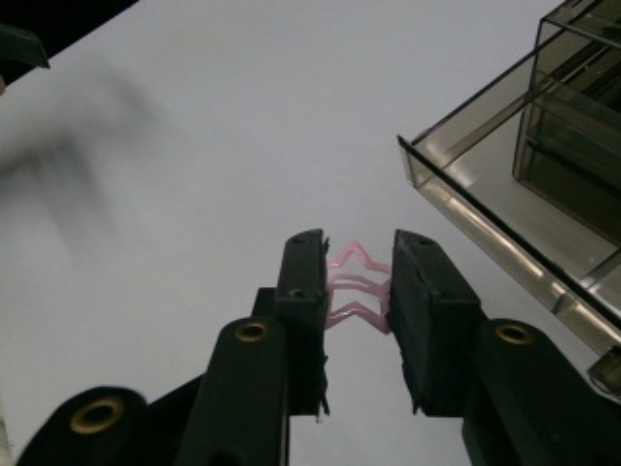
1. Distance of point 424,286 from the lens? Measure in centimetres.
7.7 centimetres
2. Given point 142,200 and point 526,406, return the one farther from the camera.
Point 142,200
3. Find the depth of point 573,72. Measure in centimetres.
18.3 centimetres
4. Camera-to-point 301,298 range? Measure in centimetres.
7.4 centimetres
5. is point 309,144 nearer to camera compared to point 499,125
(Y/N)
N
